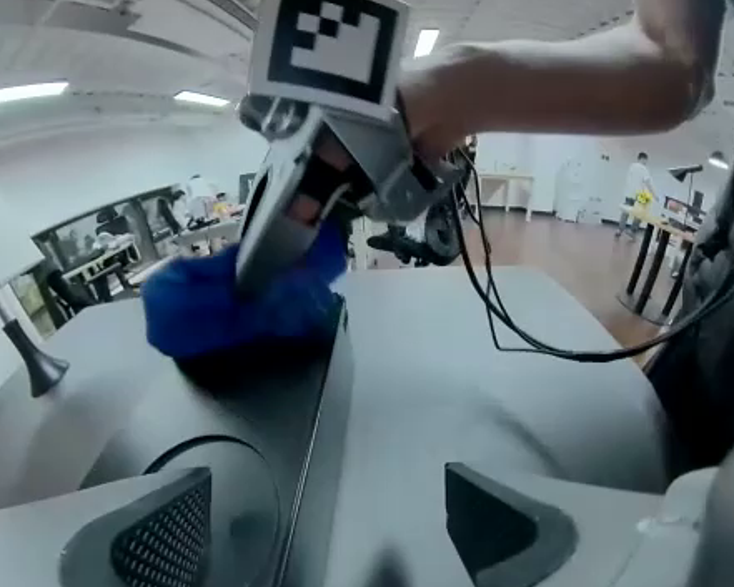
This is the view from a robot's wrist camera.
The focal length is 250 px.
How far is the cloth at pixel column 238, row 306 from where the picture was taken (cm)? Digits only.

16.0

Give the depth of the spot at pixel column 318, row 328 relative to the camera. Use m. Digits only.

0.186

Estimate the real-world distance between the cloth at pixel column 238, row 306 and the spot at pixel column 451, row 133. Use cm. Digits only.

18.0

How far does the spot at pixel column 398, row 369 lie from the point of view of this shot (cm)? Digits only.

24.2

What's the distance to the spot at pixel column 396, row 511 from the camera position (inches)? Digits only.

5.0

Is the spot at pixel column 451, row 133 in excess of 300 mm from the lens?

no

